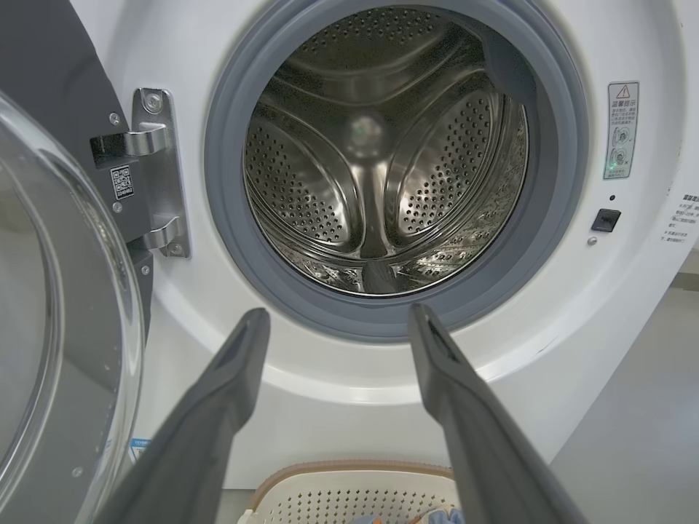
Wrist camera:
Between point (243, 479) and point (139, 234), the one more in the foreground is point (139, 234).
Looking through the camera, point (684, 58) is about 23.8 cm away.
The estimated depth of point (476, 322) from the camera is 38.3 cm.
